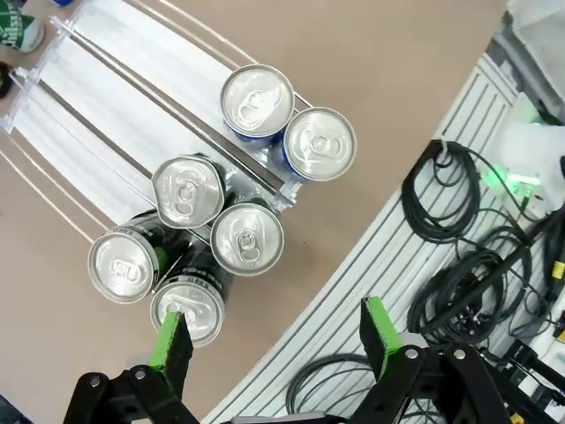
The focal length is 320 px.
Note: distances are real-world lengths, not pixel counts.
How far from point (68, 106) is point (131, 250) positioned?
0.793 feet

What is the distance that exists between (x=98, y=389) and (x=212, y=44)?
34.9 cm

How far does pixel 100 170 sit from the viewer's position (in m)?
0.326

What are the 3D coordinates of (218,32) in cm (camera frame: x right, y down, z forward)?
(-7.2, -21.2, 32.3)

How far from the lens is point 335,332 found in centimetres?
54.6

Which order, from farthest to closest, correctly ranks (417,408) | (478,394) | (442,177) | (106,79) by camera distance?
1. (417,408)
2. (442,177)
3. (106,79)
4. (478,394)

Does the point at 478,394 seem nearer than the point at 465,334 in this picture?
Yes

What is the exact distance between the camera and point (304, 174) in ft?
0.705

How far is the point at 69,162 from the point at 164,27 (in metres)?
0.194

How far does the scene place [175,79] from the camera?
32.1cm

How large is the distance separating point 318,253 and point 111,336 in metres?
0.291

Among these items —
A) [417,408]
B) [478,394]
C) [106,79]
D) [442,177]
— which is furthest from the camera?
[417,408]

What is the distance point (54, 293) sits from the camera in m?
0.346

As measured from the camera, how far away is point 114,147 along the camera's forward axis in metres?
0.324

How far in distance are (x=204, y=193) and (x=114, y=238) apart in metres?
0.073

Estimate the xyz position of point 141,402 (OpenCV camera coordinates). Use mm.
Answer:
(-46, 62, 86)

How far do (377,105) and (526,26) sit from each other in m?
1.699

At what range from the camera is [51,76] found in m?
0.301

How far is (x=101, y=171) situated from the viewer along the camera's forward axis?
32.6 centimetres

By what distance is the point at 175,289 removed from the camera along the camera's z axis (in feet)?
0.697

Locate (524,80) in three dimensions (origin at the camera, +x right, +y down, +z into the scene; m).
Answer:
(1.365, -0.752, 1.292)

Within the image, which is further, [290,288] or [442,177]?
[442,177]

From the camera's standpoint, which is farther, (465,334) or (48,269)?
(465,334)
